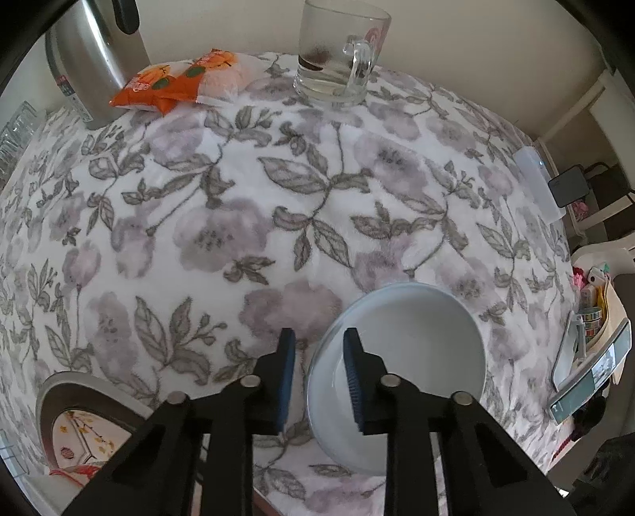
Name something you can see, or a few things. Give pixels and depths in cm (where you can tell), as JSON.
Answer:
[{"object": "crinkled orange packet", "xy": [174, 83]}, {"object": "dark-rimmed plate", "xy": [52, 401]}, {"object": "fleecy cloth", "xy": [317, 190], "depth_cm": 18.7}, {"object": "steel kettle", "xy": [95, 64]}, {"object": "thick glass mug", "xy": [341, 55]}, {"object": "white bowl", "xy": [404, 341], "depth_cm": 15.2}]

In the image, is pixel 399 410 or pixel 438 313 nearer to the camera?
pixel 399 410

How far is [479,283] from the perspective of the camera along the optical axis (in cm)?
18.7

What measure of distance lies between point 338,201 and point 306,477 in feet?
0.726

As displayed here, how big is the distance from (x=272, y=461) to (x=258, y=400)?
0.397ft

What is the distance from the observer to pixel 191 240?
169mm

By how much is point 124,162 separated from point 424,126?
1.090 ft

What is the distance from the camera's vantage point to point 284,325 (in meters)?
0.165

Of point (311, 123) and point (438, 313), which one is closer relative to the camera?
point (438, 313)

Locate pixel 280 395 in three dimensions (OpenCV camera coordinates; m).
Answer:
(-0.012, 0.042, 0.076)

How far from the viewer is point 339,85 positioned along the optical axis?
19.1 cm

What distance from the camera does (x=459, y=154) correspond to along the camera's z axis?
221mm

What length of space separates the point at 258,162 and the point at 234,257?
0.085 metres

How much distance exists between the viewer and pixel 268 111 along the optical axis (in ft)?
0.653

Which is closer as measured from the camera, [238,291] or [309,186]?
[238,291]

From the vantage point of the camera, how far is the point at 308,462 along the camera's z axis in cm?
14.3

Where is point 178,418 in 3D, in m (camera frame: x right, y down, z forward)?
(-0.043, 0.045, 0.057)

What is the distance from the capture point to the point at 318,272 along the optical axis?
175 mm
